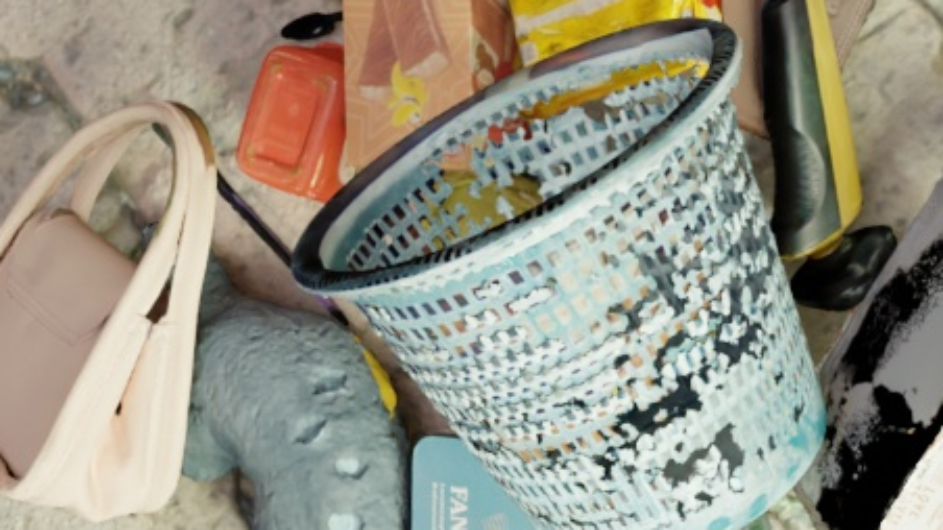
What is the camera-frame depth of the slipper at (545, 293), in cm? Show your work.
Edge pixels: (383, 291), (742, 291)
Actual size parallel to the image plane: about 19.3 cm
Apparent size = 742 - 383 = 359 px
Focal length: about 1910 px
Depth = focal length * actual size / apparent size = 1910 * 19.3 / 359 = 102.7 cm
